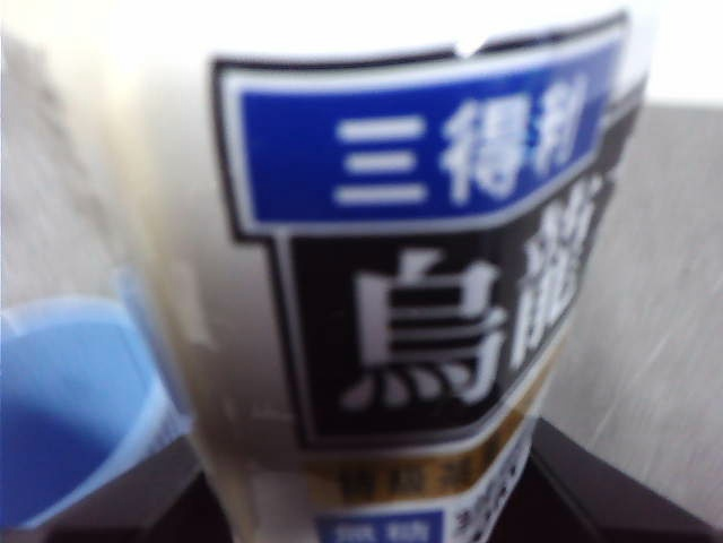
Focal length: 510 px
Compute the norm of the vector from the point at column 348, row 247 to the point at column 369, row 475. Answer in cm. Approx. 3 centimeters
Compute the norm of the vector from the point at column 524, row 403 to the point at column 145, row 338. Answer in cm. Approx. 15 centimeters
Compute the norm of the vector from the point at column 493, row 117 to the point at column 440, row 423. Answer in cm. Approx. 4 centimeters
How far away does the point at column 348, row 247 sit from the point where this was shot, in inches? Approx. 2 inches
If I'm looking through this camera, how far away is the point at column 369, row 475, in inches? Approx. 3 inches
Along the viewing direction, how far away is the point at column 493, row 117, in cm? Approx. 5 centimeters
